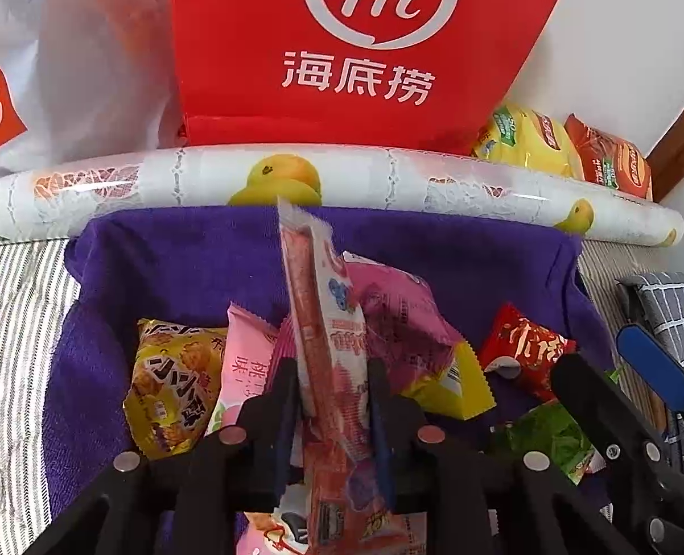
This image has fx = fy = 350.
Find the distance between the spot at pixel (229, 190) and the camera. [centimeters]
Answer:
18.1
Of the spot at pixel (563, 236) and the spot at pixel (256, 511), which lies nearer to the camera?
Answer:
spot at pixel (256, 511)
Give me the depth of the spot at pixel (510, 178). [centimeters]
Answer:
22.4
Under 12cm from the camera, the spot at pixel (290, 100)? Write 1 for yes and 0 for no.
Answer:
0
Find the real distance, not the image one, between the spot at pixel (290, 100) and the spot at pixel (63, 394). [centimeters]
Answer:
21.1
How much distance separates the camera from the spot at pixel (63, 394)? [centimeters]
Answer:
11.3
